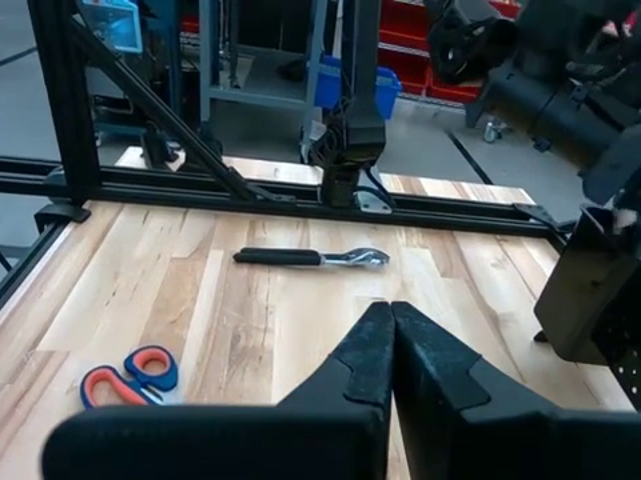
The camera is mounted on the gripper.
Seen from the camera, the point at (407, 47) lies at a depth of 333 centimetres.
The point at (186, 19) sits 248 centimetres from the camera.
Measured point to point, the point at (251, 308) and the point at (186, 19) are 248 centimetres apart.
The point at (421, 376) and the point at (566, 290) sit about 43 centimetres from each other.
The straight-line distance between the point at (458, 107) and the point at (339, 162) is 342 centimetres.
